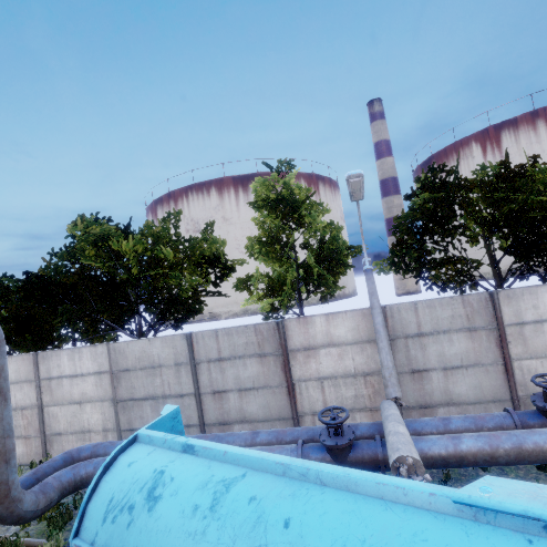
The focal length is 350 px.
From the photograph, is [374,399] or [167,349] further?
[167,349]

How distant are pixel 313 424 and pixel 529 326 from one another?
20.8 ft

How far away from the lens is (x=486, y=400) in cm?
937

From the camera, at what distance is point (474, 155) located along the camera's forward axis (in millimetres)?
73311

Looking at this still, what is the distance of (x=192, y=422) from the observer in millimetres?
11050

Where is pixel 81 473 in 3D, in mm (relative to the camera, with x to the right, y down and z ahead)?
(-4411, 4579, 8309)

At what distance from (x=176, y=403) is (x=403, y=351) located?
22.9ft

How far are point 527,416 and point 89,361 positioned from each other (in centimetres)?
1225

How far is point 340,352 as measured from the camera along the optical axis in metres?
10.2

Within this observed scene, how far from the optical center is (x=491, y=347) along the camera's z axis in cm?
936

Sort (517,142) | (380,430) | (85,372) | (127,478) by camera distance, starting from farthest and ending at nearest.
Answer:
1. (517,142)
2. (85,372)
3. (380,430)
4. (127,478)

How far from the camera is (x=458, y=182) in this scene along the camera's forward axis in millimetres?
14862

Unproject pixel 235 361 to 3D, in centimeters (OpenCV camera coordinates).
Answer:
(-115, 263, 1070)

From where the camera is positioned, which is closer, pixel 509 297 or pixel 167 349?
pixel 509 297

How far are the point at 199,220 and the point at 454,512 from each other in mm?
78548

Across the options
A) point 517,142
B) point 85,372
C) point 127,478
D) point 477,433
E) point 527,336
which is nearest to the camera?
point 127,478

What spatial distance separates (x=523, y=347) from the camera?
918 centimetres

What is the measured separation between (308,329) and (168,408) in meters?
5.06

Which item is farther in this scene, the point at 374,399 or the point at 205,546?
the point at 374,399

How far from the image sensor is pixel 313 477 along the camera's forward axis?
353cm

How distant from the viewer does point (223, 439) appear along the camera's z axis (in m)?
8.79

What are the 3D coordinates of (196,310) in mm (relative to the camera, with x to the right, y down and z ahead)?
(-3221, 1538, 14893)

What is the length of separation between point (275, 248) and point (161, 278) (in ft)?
17.5
